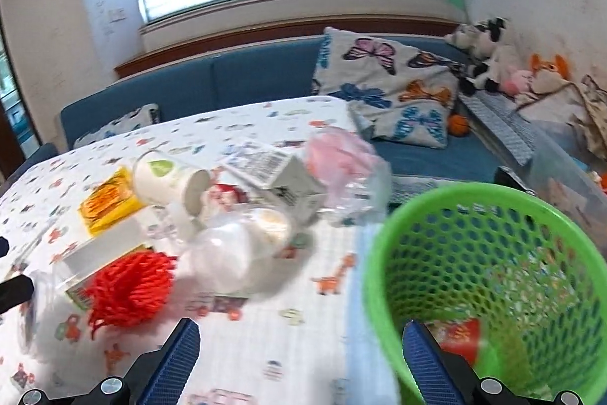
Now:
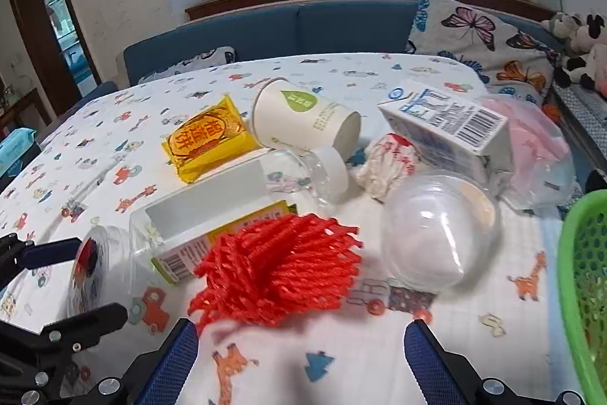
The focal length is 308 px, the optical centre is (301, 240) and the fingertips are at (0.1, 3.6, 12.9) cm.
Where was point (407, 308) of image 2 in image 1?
[225, 309]
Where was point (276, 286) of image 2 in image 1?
[131, 299]
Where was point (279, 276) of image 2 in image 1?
[133, 293]
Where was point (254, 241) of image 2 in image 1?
[116, 271]
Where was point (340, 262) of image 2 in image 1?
[164, 280]
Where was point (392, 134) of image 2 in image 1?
[217, 184]
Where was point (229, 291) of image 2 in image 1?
[100, 303]
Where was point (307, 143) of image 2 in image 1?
[167, 199]
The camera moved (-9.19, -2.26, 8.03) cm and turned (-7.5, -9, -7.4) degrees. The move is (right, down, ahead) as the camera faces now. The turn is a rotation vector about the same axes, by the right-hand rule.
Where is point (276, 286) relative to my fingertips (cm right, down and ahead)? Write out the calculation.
Same point in image 1: (131, 299)
Lens distortion: too large to triangulate
Depth by eye ~ 16.2 cm
Right of the camera = (x - centre x) * depth / focal length = (276 - 301) * 16.2 / 308 = -1.3 cm
Down from the camera = (y - centre y) * depth / focal length = (286 - 240) * 16.2 / 308 = 2.4 cm
From the fingertips = (right, down, depth) - fingertips = (-1.3, 2.4, 16.2) - (0.1, 3.6, 12.9) = (-1.4, -1.2, 3.3) cm
Would the fingertips close on that exact spot? no
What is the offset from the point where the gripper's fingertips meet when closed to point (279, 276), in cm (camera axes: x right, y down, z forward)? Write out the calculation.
Same point in image 1: (133, 293)
Lens distortion: too large to triangulate
Depth by eye ~ 16.4 cm
Right of the camera = (x - centre x) * depth / focal length = (279 - 301) * 16.4 / 308 = -1.2 cm
Down from the camera = (y - centre y) * depth / focal length = (276 - 240) * 16.4 / 308 = 1.9 cm
From the fingertips = (right, down, depth) - fingertips = (-1.2, 1.9, 16.4) - (0.1, 3.6, 12.9) = (-1.3, -1.7, 3.5) cm
Would the fingertips close on that exact spot? no
